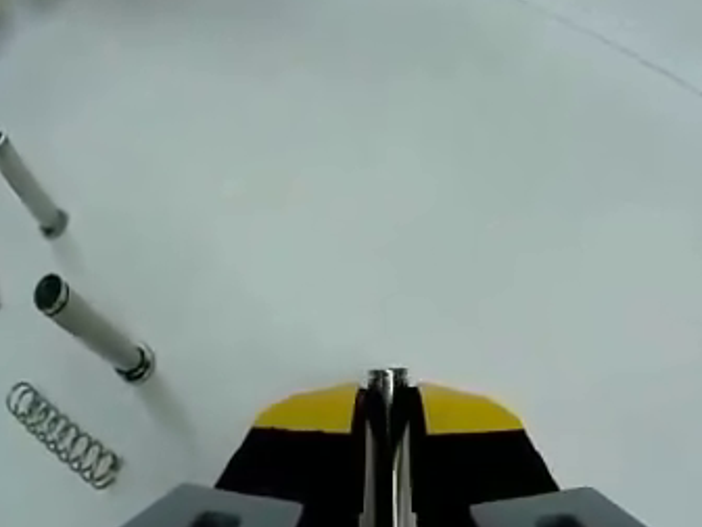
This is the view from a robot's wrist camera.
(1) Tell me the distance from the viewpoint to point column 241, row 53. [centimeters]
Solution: 25.6 centimeters
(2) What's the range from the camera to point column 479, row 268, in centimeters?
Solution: 17.1 centimeters
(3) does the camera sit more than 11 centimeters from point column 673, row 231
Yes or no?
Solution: yes
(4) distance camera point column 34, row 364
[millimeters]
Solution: 150 millimeters
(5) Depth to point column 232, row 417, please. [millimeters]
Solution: 143 millimeters
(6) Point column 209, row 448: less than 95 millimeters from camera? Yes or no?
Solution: no
